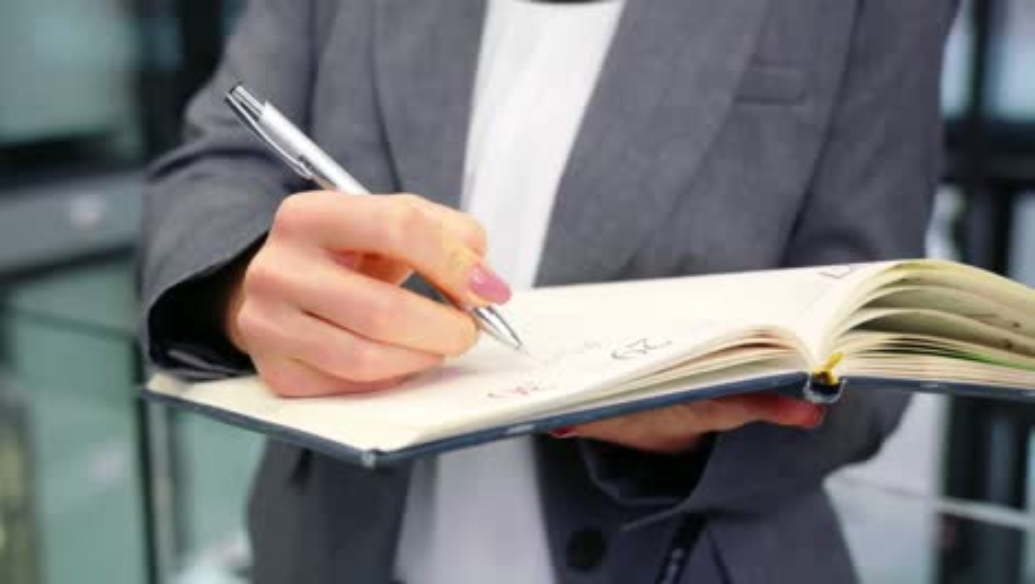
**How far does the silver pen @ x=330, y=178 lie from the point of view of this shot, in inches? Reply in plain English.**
From where the picture was taken, the silver pen @ x=330, y=178 is about 23.7 inches away.

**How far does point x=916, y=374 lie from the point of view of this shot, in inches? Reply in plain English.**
From where the picture was taken, point x=916, y=374 is about 22.5 inches away.

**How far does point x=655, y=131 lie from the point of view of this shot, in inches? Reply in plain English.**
From where the picture was taken, point x=655, y=131 is about 27.0 inches away.

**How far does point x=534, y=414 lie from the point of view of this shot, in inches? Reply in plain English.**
From where the picture was taken, point x=534, y=414 is about 21.1 inches away.

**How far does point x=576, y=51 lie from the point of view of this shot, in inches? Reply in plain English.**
From where the picture was taken, point x=576, y=51 is about 28.3 inches away.

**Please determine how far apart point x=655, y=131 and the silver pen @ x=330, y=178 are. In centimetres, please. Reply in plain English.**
A straight line from point x=655, y=131 to the silver pen @ x=330, y=178 would be 14.3 centimetres long.

